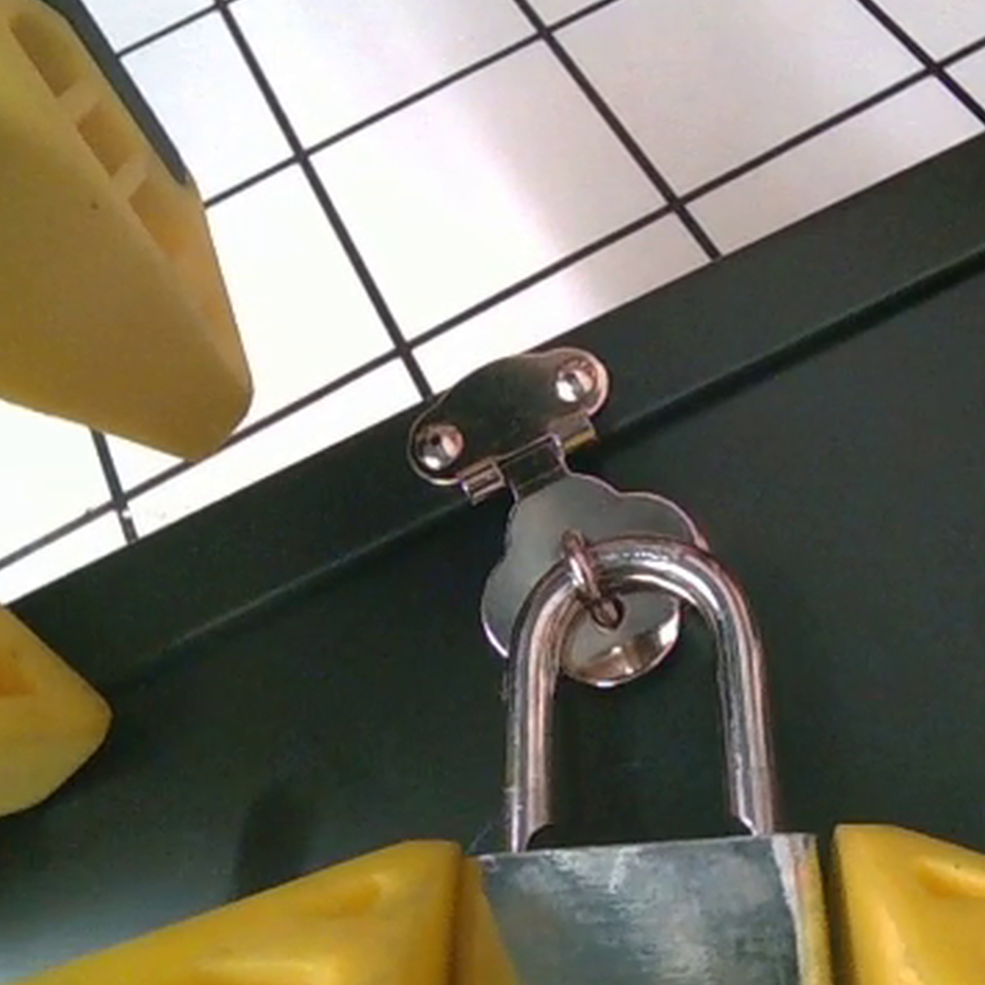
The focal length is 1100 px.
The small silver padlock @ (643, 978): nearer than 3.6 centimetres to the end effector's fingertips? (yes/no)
Yes
